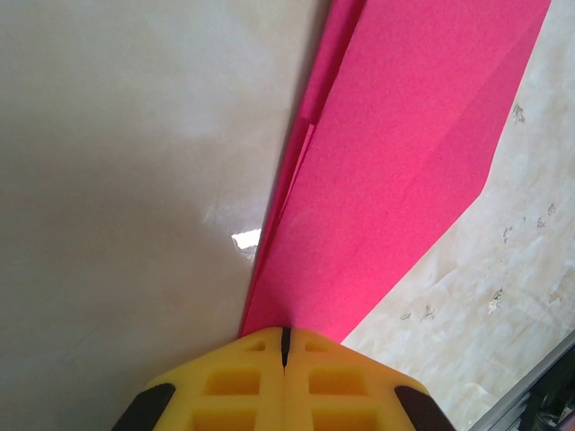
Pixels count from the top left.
The gap from the gripper tips to the pink sheet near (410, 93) is around 74 mm.
